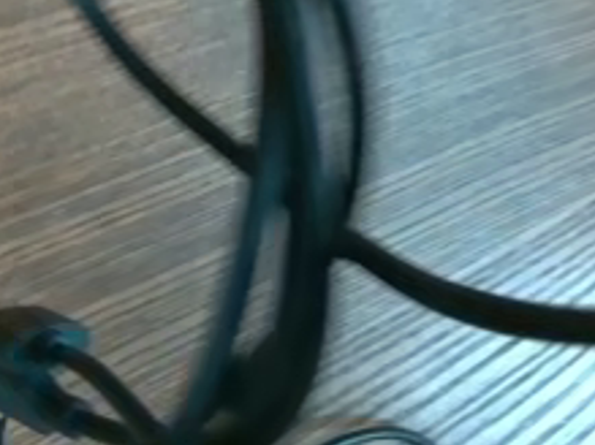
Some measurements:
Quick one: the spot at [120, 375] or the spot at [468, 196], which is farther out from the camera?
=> the spot at [468, 196]
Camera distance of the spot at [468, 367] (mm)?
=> approximately 263 millimetres
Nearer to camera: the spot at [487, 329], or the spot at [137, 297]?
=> the spot at [137, 297]
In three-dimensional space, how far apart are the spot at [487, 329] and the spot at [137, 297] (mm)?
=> approximately 109 millimetres
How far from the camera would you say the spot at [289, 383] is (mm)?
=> approximately 235 millimetres
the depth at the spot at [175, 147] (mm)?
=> approximately 213 millimetres
